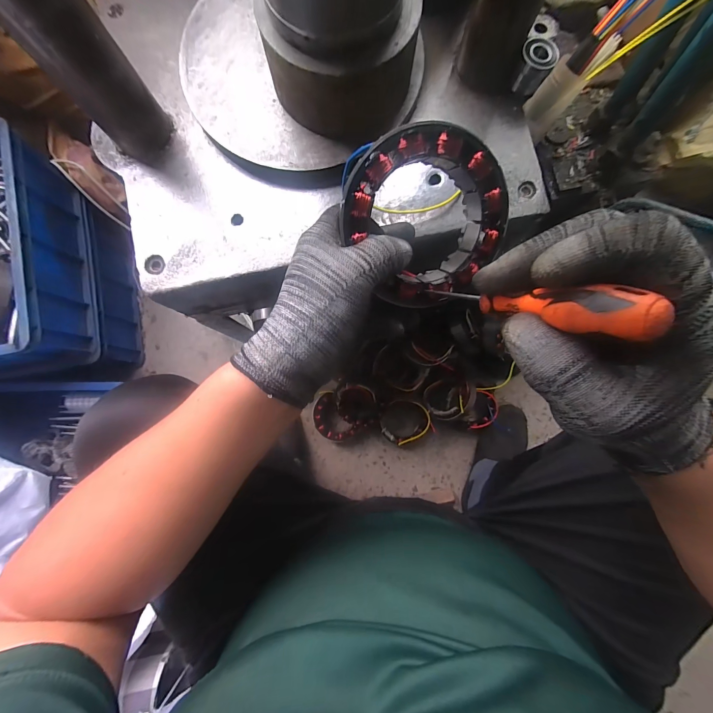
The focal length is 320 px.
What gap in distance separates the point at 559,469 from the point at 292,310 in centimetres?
35.4

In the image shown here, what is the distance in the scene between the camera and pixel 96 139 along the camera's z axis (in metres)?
0.369

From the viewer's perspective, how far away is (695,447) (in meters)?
0.171

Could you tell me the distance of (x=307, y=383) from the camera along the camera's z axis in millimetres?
217

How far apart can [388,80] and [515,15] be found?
0.483 feet

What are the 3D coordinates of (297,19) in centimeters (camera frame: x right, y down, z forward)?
(-4.7, -27.1, 25.9)

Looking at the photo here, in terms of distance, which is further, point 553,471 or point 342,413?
point 342,413

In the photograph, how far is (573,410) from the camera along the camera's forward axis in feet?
0.468

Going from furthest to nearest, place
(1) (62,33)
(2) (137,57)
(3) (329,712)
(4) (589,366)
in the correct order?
(2) (137,57), (1) (62,33), (3) (329,712), (4) (589,366)

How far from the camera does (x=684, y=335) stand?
12.3cm

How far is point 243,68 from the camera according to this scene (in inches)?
13.92

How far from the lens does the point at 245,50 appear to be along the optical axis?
0.356m

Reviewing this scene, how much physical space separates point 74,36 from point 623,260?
1.362 feet

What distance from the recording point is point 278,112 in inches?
13.74

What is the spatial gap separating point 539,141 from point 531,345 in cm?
45.2

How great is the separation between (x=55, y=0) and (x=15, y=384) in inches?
30.35

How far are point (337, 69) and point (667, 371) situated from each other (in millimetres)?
324

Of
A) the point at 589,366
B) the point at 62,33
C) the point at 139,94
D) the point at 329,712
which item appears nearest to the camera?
the point at 589,366

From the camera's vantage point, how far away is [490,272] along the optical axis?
0.166 metres

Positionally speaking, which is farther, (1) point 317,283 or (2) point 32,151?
(2) point 32,151

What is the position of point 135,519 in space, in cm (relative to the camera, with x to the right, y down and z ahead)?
(-14.2, 10.4, 20.6)

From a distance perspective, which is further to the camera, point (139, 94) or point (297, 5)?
point (139, 94)

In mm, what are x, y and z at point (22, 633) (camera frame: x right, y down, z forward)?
(-203, 168, 195)
